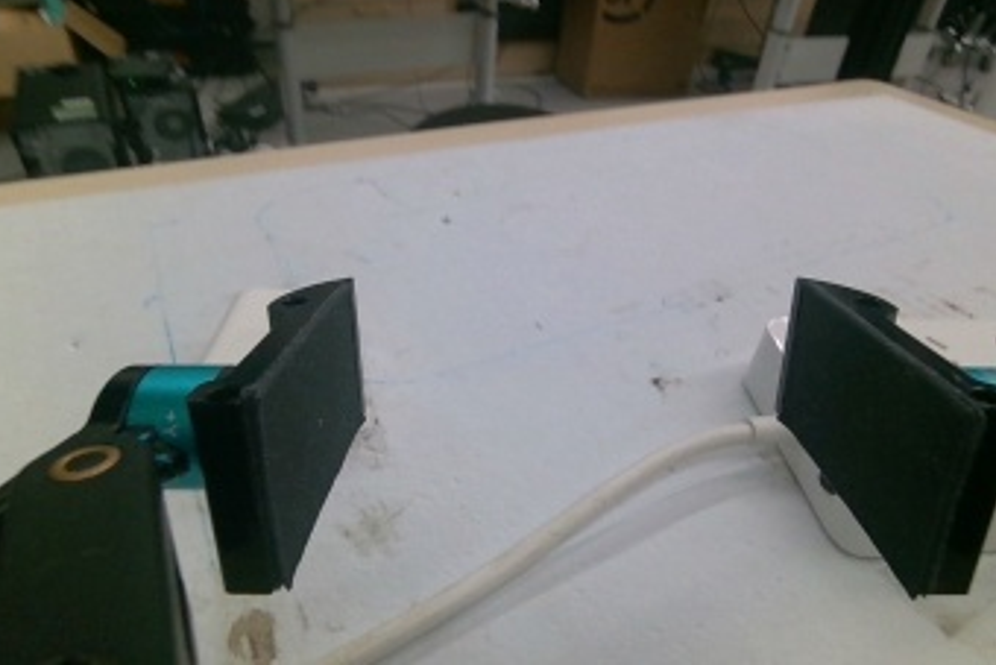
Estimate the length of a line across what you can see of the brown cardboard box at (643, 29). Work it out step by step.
Actual size ≈ 60.9 cm
Edges: (563, 29), (701, 29)
Size in the image = 701 − 563 = 138 px
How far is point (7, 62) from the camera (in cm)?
179.0
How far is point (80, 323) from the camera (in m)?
0.262
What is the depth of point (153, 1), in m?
2.257
